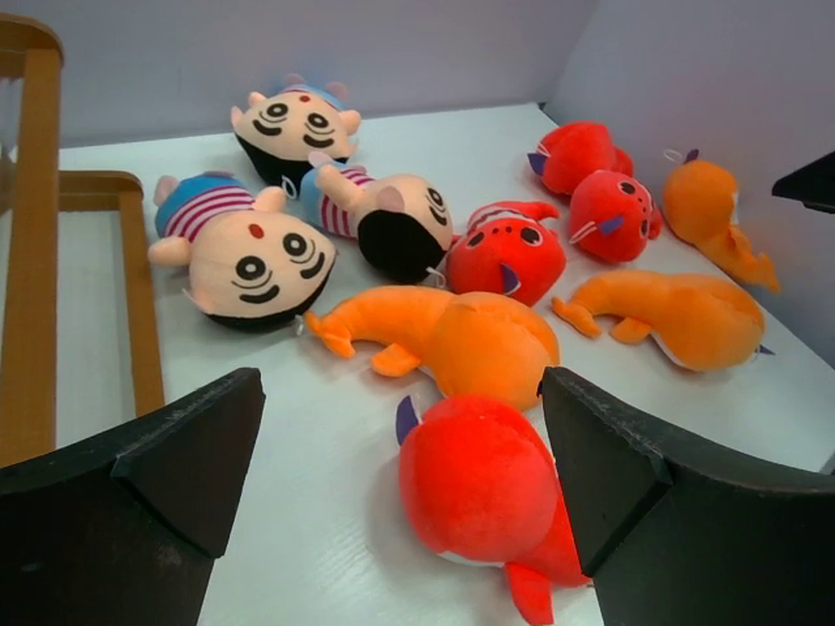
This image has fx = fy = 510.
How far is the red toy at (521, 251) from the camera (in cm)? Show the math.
Real span ~ 10.9 cm
Opposite edges: (458, 240), (564, 259)
Apparent span = sqrt((564 - 458)**2 + (259 - 240)**2) = 108 px
Depth = focal length * real span / apparent span = 510 * 10.9 / 108 = 51.5 cm
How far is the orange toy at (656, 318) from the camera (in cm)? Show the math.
Real span ~ 21.7 cm
Opposite edges: (555, 311), (763, 327)
Apparent span = sqrt((763 - 555)**2 + (327 - 311)**2) = 209 px
Depth = focal length * real span / apparent span = 510 * 21.7 / 209 = 53.0 cm
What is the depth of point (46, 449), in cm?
21.5
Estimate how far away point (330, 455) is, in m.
0.41
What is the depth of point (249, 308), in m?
0.41
